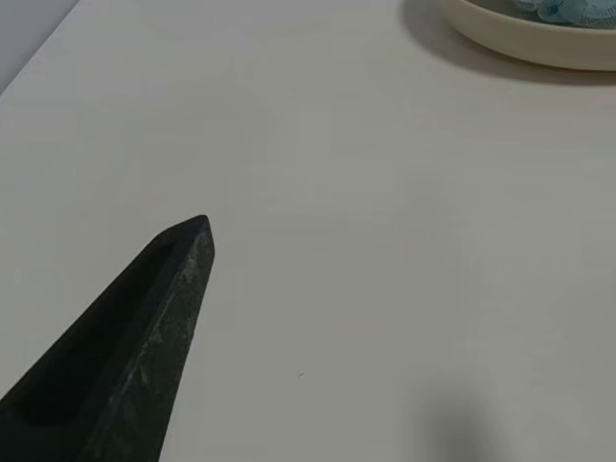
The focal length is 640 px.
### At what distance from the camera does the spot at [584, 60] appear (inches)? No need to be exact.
I'd say 13in.

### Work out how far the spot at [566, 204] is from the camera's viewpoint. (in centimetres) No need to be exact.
It's roughly 28cm from the lens.

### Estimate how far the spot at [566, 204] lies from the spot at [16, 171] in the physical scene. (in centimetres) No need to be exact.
I get 29cm.

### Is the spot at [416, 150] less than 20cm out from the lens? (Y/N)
N

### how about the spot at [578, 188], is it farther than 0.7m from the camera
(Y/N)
N

